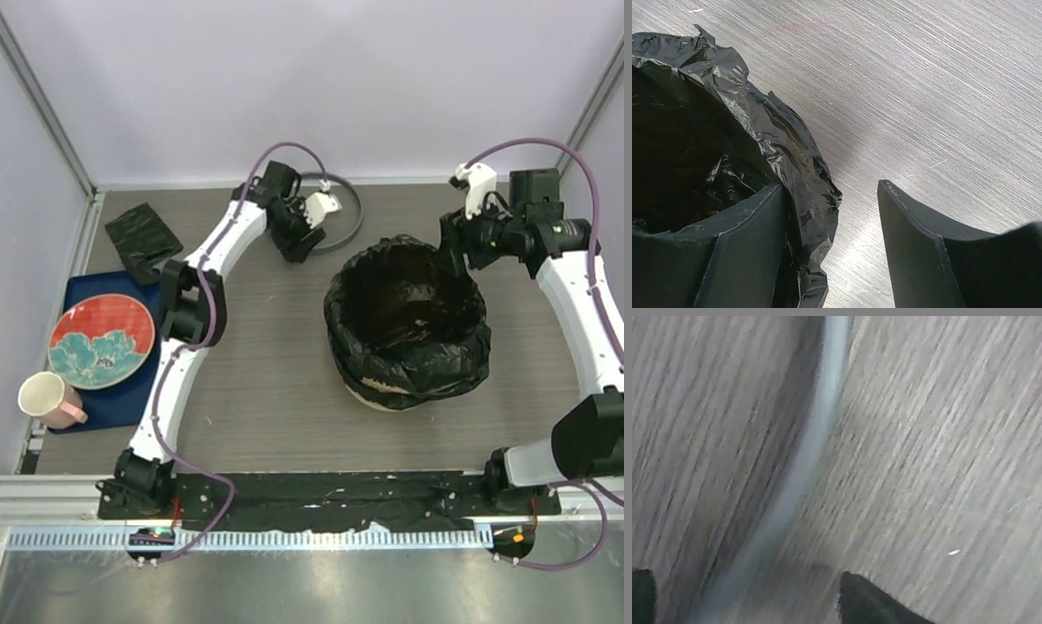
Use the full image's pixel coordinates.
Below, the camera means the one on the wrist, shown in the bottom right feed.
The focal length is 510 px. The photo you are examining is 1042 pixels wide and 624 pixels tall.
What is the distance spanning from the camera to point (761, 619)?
0.526 feet

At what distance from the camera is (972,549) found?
0.161 metres

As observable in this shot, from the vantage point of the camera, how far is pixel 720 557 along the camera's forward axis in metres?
0.155

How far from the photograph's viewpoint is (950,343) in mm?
149

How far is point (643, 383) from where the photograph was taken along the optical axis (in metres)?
0.143

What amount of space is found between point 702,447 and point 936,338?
0.237 feet

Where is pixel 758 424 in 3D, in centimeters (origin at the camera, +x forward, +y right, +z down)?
(14.9, -2.3, -1.3)

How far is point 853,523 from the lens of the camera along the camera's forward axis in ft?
0.513

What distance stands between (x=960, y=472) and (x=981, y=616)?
0.048 meters

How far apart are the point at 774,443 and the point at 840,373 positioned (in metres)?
0.027

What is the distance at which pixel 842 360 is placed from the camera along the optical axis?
141 millimetres

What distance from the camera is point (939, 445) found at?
15.4cm

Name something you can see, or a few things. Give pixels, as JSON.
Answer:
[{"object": "grey ring", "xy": [827, 399]}]

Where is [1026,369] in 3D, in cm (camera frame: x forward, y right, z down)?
(15.2, 5.1, -2.7)
